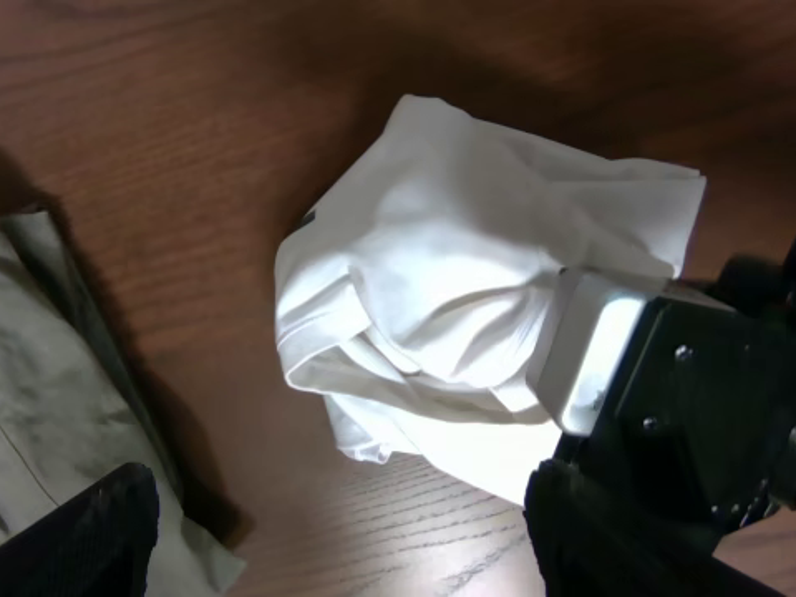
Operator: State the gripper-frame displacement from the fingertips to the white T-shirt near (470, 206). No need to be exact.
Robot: right: 56 millimetres; up: 5 millimetres; forward: 159 millimetres
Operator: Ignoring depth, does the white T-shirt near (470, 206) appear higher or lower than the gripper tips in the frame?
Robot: higher
